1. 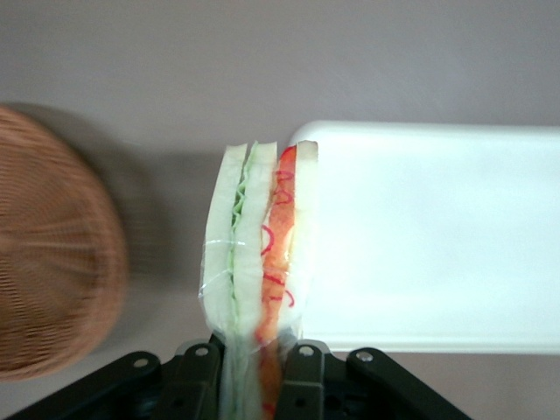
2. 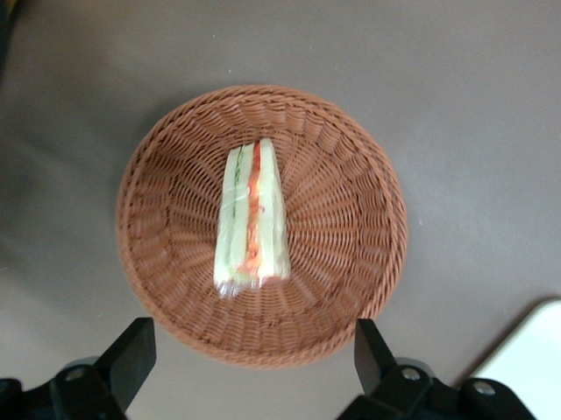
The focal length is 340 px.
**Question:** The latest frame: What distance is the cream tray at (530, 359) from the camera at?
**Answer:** 402 mm

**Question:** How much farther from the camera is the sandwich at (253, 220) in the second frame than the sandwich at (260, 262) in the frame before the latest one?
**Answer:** 160 mm

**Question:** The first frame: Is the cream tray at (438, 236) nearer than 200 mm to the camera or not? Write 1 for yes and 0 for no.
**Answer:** 0

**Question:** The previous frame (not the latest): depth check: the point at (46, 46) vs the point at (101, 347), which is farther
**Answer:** the point at (101, 347)

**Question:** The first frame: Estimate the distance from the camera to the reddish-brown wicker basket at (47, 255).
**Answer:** 366 mm

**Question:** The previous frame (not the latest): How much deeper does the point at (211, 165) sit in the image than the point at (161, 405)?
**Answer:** 275 mm

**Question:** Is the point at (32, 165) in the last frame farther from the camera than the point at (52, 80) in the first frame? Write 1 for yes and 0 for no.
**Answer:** 1

